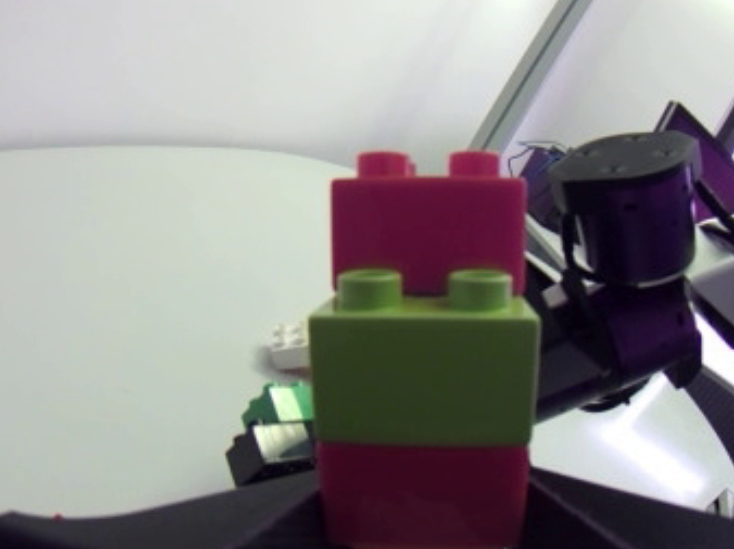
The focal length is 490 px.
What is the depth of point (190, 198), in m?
0.51
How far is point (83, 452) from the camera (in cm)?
22.0
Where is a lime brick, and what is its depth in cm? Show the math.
Location: (422, 359)
Opposite edges: (311, 358), (537, 358)
Apparent size = 537 - 311 = 226 px
Physical size: about 3.3 cm
Depth = focal length * physical size / apparent size = 490 * 3.3 / 226 = 7.2 cm
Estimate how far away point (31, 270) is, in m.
0.29
